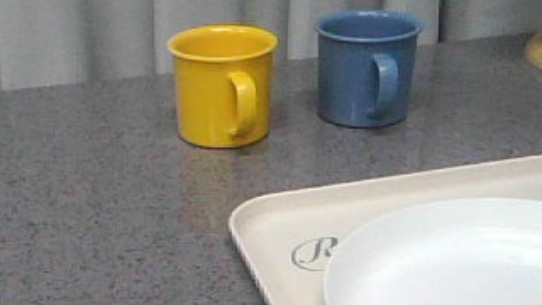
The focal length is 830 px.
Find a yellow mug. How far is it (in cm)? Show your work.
Pixel: (222, 61)
Endpoints: (176, 85), (270, 85)
Span in pixels = 270 - 176 = 94 px
Physical span ~ 6.5 cm
Depth = focal length * physical span / span in pixels = 830 * 6.5 / 94 = 57.4 cm
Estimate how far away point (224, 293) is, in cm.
42.6
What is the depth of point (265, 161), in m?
0.569
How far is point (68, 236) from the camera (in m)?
0.488
